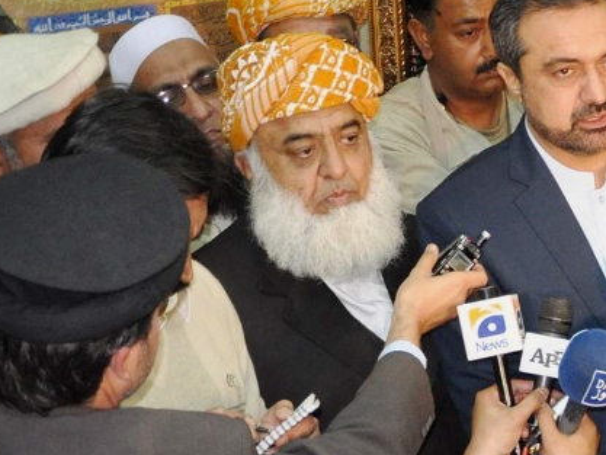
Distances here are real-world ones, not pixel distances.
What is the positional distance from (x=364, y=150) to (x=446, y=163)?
99 cm

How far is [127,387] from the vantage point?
1.86 m

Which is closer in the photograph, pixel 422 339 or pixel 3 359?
pixel 3 359

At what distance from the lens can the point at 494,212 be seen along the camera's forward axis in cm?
282

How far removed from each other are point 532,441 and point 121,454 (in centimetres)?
96

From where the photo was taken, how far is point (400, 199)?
308 centimetres

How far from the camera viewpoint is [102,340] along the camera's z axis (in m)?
1.79

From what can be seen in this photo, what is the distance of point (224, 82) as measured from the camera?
10.3 ft

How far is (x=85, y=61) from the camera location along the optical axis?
3103mm

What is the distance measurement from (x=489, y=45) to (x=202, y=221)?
1.72 metres

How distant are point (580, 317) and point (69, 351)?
52.5 inches

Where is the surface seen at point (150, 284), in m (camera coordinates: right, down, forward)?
(-0.22, 0.08, 1.80)

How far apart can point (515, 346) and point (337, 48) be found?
3.28 feet

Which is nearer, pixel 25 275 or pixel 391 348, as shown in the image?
pixel 25 275

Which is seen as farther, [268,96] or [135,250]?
[268,96]

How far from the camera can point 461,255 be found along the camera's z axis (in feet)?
8.50

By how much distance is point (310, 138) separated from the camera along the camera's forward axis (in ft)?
9.79

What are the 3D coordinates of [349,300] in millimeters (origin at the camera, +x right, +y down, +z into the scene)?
(111, 172, 2926)

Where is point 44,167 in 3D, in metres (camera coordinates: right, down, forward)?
(-0.39, -0.09, 1.91)

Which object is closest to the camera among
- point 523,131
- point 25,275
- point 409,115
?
point 25,275

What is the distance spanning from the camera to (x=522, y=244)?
9.10ft

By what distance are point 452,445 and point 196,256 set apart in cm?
75

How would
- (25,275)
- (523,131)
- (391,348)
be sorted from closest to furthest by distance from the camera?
(25,275), (391,348), (523,131)
